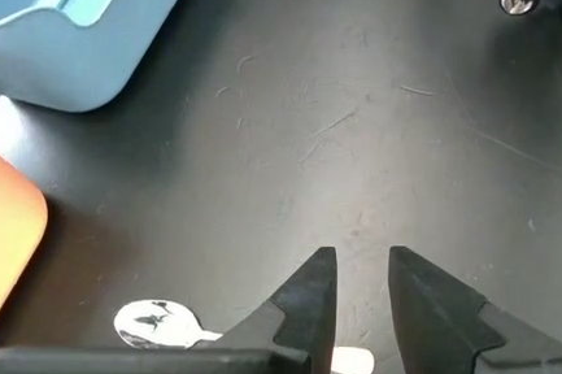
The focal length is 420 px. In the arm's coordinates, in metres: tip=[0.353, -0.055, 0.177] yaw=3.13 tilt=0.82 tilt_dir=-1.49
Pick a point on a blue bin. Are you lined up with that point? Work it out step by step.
Blue bin: pixel (39, 21)
Spot straight below the gripper: (365, 346)
Error right in the image ≈ -0.208 m
Error up in the image ≈ 0.195 m
Image right, in the arm's axes = (cos(yaw), sin(yaw)) = (cos(3.13), sin(3.13)) = (-1.000, 0.012)
Image up, in the arm's axes = (-sin(yaw), cos(yaw)) = (-0.012, -1.000)
Move = error right · image right + error up · image up = -0.208 · (-1.000, 0.012) + 0.195 · (-0.012, -1.000) = (0.206, -0.197) m
Goal = tip + move = (0.353, -0.055) + (0.206, -0.197) = (0.559, -0.252) m
Distance to move = √(0.206² + (-0.197)²) = 0.285 m
Lined up (within 0.02 m)? 0.285 ≥ 0.02, so no
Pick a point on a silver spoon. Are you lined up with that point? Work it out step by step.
Silver spoon: pixel (155, 322)
Spot straight below the gripper: (365, 346)
Error right in the image ≈ -0.138 m
Error up in the image ≈ 0.014 m
Image right, in the arm's axes = (cos(yaw), sin(yaw)) = (cos(3.13), sin(3.13)) = (-1.000, 0.012)
Image up, in the arm's axes = (-sin(yaw), cos(yaw)) = (-0.012, -1.000)
Move = error right · image right + error up · image up = -0.138 · (-1.000, 0.012) + 0.014 · (-0.012, -1.000) = (0.138, -0.016) m
Goal = tip + move = (0.353, -0.055) + (0.138, -0.016) = (0.491, -0.071) m
Distance to move = √(0.138² + (-0.016)²) = 0.139 m
Lined up (within 0.02 m)? 0.139 ≥ 0.02, so no
